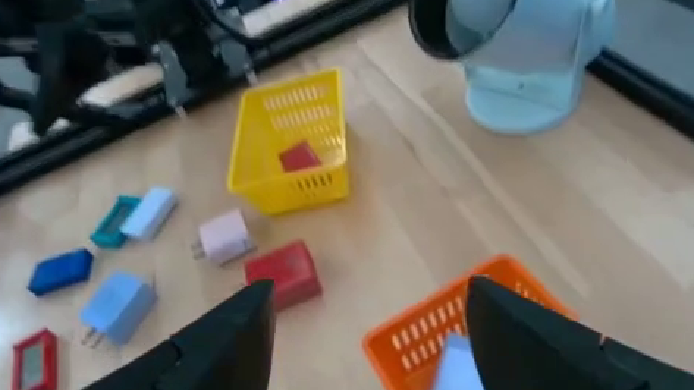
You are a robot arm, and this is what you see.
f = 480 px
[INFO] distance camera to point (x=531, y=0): 33.9 cm
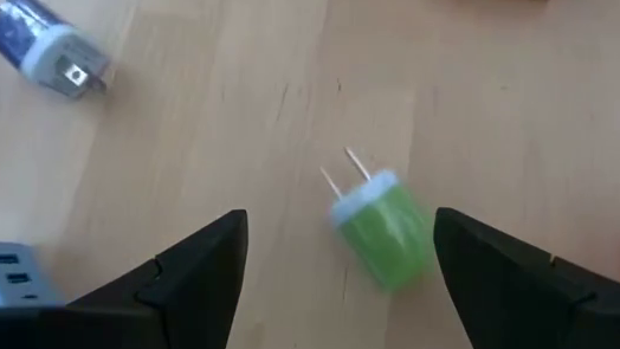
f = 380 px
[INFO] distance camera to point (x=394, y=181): 13.0 cm
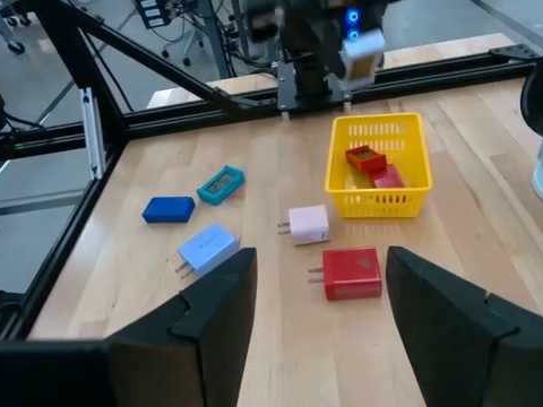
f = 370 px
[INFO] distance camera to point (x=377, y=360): 31.3 cm
